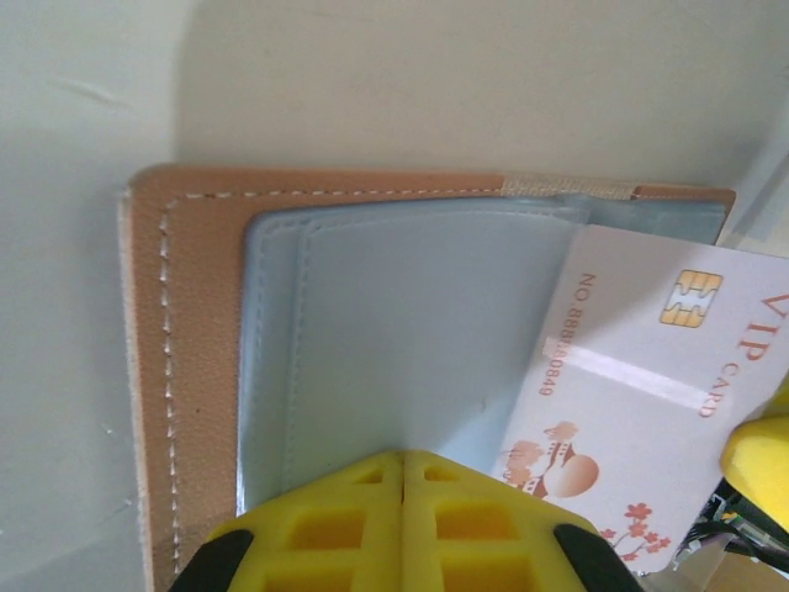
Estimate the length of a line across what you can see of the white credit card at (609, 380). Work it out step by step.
Physical size ~ 4.7 cm
Edge pixels: (534, 354), (736, 424)
Apparent size = sqrt((736 - 534)**2 + (424 - 354)**2) = 214 px
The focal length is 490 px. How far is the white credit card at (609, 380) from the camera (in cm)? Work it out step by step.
Depth = focal length * physical size / apparent size = 490 * 4.7 / 214 = 10.8 cm
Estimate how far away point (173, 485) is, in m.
0.066
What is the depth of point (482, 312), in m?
0.089
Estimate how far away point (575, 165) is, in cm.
9.5
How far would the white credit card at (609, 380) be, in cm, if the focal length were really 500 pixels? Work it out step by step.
Depth = focal length * physical size / apparent size = 500 * 4.7 / 214 = 11.0 cm
